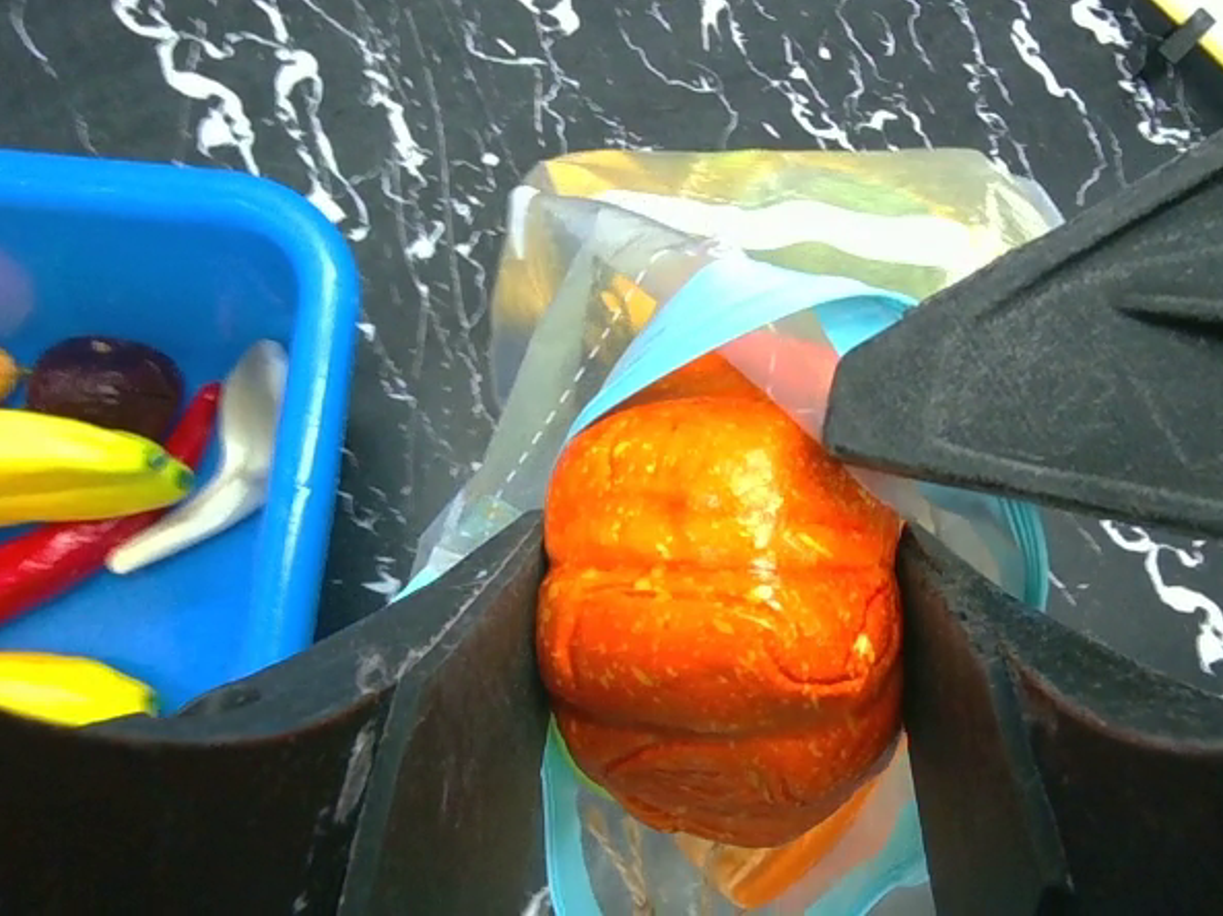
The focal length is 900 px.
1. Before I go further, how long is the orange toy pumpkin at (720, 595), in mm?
That's around 67 mm.
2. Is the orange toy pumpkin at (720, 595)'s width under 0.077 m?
Yep
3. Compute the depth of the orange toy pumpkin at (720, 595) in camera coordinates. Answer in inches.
4.3 in or so.
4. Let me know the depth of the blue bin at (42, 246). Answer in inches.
It's roughly 11.5 in from the lens.
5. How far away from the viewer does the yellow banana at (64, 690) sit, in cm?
I'd say 31.6 cm.
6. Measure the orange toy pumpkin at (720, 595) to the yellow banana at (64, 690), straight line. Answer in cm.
Best guess: 32.4 cm.
